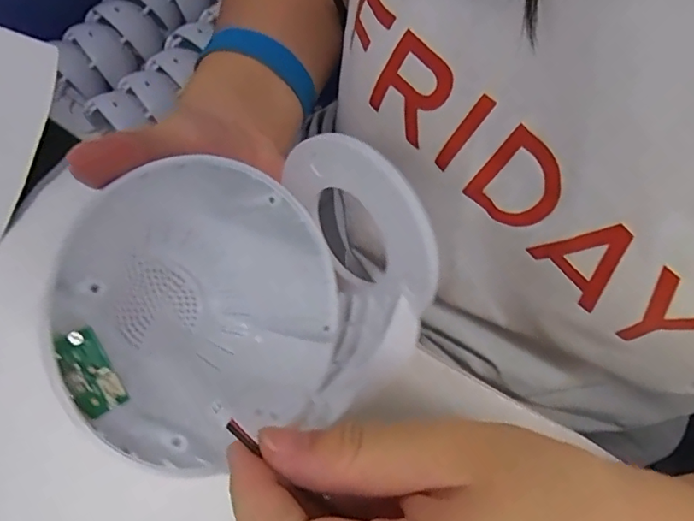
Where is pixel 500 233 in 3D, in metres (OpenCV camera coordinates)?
(0.072, -0.012, 0.252)

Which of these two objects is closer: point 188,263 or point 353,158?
point 353,158

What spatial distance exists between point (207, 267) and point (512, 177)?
140 millimetres

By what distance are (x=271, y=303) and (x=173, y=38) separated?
2.037 ft

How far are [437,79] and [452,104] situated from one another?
0.50 inches

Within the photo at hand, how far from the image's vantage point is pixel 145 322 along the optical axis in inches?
9.06

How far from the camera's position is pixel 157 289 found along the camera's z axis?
9.12 inches

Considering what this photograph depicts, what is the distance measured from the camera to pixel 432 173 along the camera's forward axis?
0.850 ft

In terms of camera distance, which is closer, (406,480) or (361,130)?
(406,480)

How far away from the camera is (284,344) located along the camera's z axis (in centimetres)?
23.4

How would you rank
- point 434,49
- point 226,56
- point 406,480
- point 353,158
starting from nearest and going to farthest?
point 406,480 < point 353,158 < point 434,49 < point 226,56

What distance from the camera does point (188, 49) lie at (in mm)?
720

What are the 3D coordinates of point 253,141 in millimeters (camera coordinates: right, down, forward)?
(-44, -56, 251)

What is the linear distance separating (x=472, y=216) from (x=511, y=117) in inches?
2.07

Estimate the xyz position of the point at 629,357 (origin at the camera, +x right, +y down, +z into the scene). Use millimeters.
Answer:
(131, 45, 252)

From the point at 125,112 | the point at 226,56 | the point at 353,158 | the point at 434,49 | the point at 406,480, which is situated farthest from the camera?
the point at 125,112

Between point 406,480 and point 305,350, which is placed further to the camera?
point 305,350

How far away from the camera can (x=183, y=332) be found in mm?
236

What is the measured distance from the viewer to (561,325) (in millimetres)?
265

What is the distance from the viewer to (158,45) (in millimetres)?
796

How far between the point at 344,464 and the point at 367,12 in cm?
19.4

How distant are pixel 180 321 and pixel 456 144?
0.15 m

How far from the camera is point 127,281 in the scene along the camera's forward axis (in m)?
0.23
